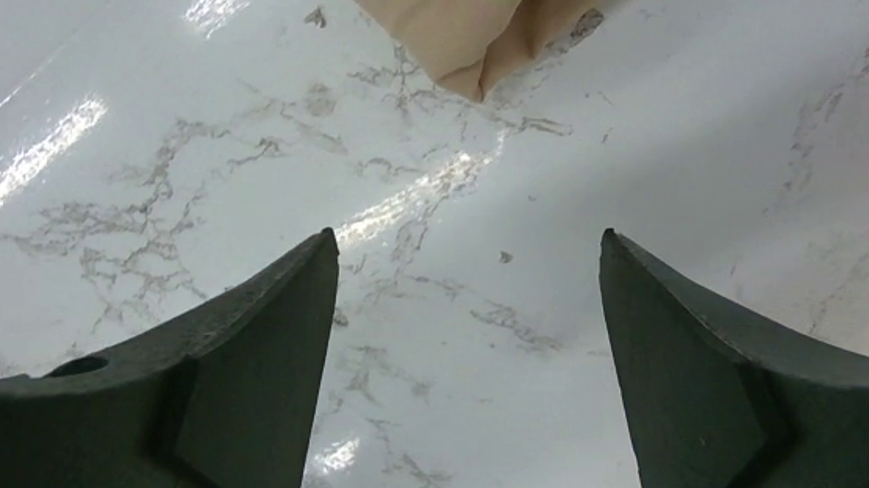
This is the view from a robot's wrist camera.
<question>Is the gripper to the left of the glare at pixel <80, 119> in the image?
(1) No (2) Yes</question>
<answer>1</answer>
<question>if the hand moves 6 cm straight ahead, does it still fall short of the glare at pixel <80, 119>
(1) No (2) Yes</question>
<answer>2</answer>
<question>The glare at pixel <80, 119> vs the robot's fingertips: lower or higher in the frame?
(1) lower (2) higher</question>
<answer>2</answer>
